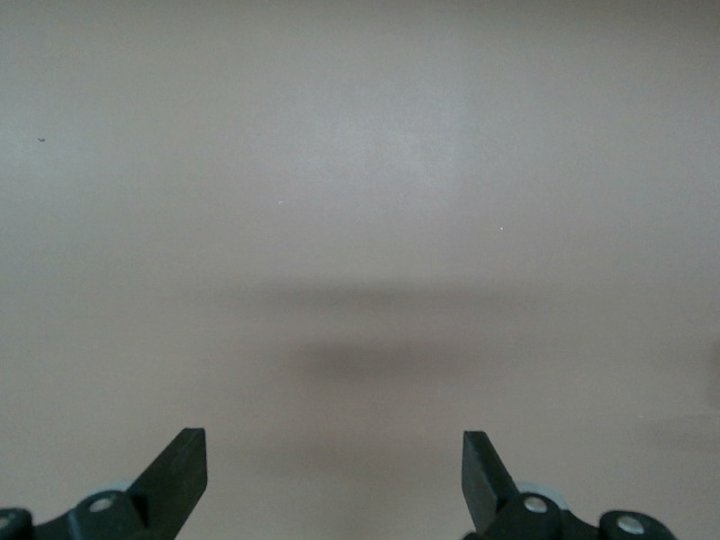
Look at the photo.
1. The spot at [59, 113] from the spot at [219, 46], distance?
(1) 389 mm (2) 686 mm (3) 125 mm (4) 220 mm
(4) 220 mm
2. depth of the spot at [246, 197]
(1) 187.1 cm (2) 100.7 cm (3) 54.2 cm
(3) 54.2 cm
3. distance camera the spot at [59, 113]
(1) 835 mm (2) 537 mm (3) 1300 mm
(2) 537 mm
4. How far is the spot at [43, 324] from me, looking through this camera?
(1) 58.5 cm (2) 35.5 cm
(1) 58.5 cm
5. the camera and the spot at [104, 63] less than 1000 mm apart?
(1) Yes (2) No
(1) Yes
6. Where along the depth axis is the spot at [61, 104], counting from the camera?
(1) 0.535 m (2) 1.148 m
(1) 0.535 m
